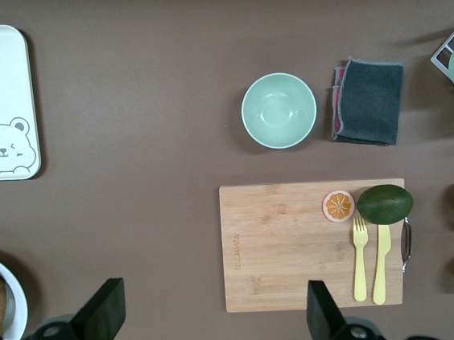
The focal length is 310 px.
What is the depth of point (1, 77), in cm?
54.7
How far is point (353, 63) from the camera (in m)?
0.528
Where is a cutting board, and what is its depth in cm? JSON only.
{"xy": [281, 243], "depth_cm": 56.5}
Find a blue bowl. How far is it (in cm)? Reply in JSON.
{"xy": [279, 103], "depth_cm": 53.6}
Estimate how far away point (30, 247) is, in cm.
58.7
